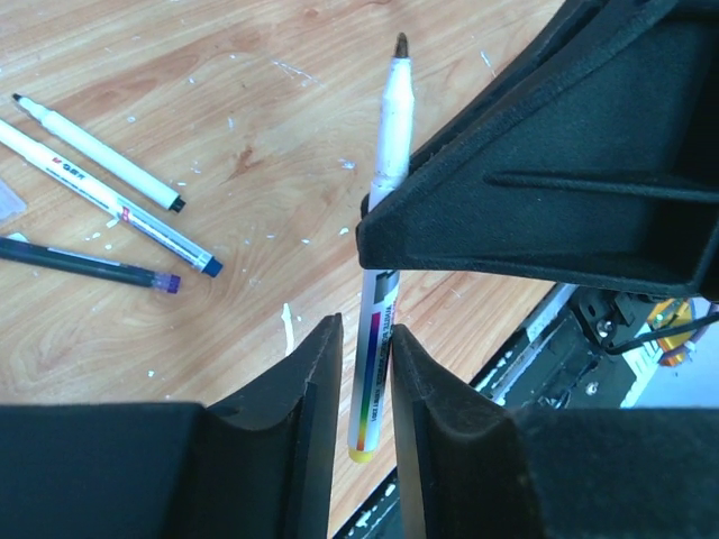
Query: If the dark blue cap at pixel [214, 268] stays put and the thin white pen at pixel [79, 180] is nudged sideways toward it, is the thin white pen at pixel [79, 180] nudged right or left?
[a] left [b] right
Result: [b]
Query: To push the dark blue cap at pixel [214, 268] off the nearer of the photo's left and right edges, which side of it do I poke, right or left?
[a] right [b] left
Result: [a]
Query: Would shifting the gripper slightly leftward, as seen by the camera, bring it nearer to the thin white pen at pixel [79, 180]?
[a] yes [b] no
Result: [a]
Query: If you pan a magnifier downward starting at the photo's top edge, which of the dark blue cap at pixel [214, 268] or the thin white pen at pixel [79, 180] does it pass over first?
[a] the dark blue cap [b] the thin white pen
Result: [b]
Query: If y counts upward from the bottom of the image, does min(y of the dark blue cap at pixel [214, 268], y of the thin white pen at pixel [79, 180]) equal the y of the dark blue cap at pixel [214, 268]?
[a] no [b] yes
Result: [b]
